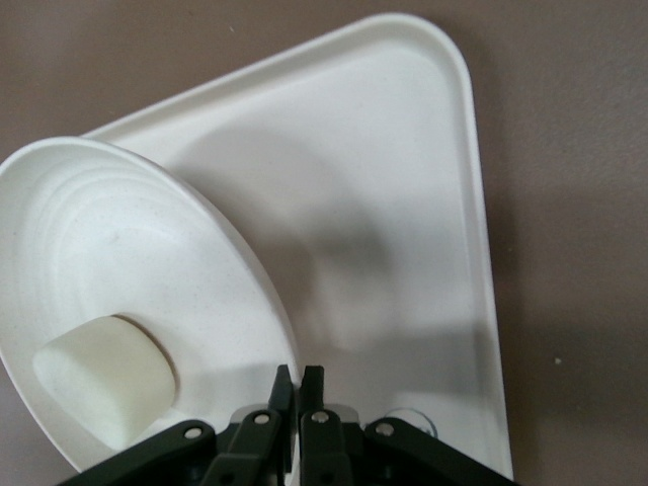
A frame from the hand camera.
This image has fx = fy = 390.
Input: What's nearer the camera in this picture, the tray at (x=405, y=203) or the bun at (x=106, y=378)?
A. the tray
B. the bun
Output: A
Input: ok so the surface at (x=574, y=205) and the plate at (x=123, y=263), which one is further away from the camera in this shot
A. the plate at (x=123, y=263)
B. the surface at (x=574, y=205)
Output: A
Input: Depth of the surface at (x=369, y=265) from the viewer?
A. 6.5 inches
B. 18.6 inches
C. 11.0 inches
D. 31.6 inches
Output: A
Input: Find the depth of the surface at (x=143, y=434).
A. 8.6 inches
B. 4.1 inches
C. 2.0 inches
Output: A
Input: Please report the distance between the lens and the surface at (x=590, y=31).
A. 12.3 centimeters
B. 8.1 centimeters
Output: A
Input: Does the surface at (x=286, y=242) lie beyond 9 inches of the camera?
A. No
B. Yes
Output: A
